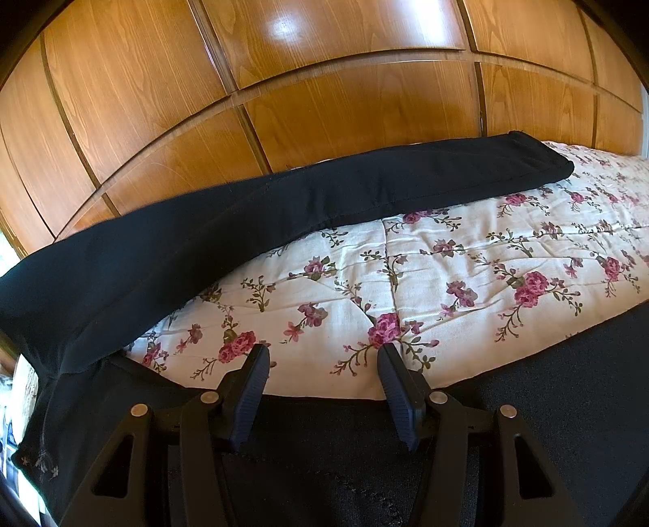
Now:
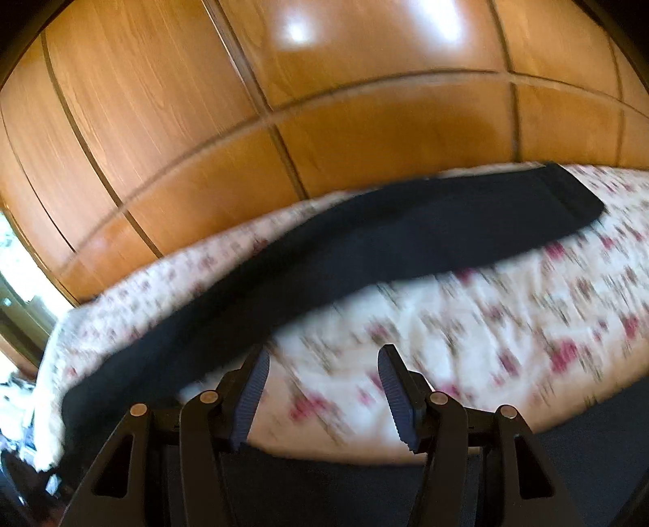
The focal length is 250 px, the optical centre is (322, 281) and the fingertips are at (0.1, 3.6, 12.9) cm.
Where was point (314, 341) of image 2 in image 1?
[250, 282]
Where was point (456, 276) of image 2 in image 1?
[404, 219]
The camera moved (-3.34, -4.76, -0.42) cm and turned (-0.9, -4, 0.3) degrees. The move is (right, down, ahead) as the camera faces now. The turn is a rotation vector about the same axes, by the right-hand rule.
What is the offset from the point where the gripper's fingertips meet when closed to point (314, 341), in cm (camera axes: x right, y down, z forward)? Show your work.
Same point in image 1: (250, 282)
Lens distortion: small
Without the rotation = (250, 282) rotated by (0.9, 4, -0.3) degrees = (269, 278)
Parallax in y = 278 - 341 = -63 px
Pixels from centre = 278 - 281 = -3 px
Depth = (focal length * move down - pixels from centre * move ahead) / parallax = (250 * (-4.76) - (-3) * (-0.42)) / (-63) = (-1190 - 1.26) / (-63) = -1191.26 / (-63) = 18.9 cm
Right of the camera = (x - centre x) * depth / focal length = (314 - 322) * 18.9 / 250 = -0.6 cm
Down from the camera = (y - centre y) * depth / focal length = (341 - 281) * 18.9 / 250 = 4.5 cm
From the fingertips = (right, down, depth) - fingertips = (-0.6, 4.5, 18.9) - (0.1, 3.6, 12.9) = (-0.7, 0.9, 6.0) cm
Would the fingertips close on that exact spot? no
